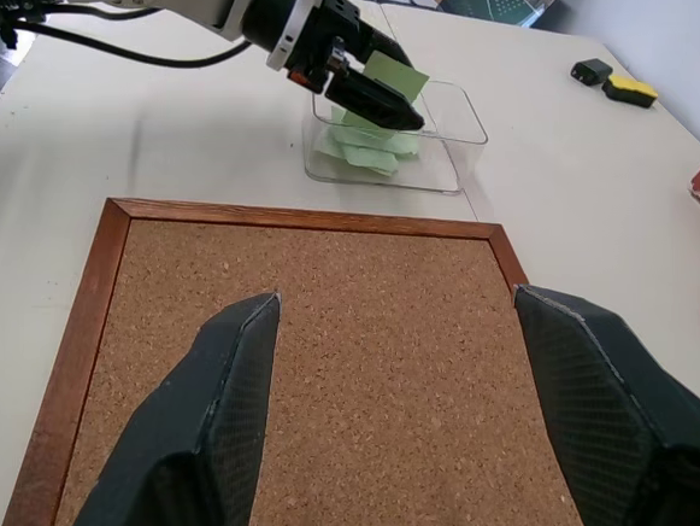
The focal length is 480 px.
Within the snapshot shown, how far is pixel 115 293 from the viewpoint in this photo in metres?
0.29

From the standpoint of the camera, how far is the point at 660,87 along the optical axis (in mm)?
716

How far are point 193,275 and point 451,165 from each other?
269 millimetres

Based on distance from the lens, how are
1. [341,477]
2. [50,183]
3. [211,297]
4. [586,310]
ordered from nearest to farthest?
1. [586,310]
2. [341,477]
3. [211,297]
4. [50,183]

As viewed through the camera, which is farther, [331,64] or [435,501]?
[331,64]

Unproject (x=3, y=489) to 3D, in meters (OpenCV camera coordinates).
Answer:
(-0.158, 0.103, 0.218)

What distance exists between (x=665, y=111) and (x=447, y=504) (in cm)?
70.8

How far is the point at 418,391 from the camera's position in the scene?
29.1 centimetres

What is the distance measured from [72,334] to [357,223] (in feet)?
0.68

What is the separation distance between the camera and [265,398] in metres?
0.09

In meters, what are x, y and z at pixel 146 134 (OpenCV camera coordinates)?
(-0.173, -0.109, 0.403)

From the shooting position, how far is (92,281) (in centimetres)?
28.9

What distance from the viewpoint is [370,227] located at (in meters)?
0.38

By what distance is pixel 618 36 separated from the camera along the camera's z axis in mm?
786

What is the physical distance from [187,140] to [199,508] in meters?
0.39

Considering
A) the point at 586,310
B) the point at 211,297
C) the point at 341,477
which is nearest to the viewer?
the point at 586,310

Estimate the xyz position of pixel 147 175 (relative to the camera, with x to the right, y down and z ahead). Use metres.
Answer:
(-0.158, -0.069, 0.372)

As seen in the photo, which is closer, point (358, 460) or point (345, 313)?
point (358, 460)

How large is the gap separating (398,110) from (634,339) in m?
0.32

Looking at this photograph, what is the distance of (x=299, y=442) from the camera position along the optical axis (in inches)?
10.10

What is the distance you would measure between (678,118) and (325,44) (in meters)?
0.62

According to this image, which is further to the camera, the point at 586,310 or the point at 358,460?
the point at 358,460

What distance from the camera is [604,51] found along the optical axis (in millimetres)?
807
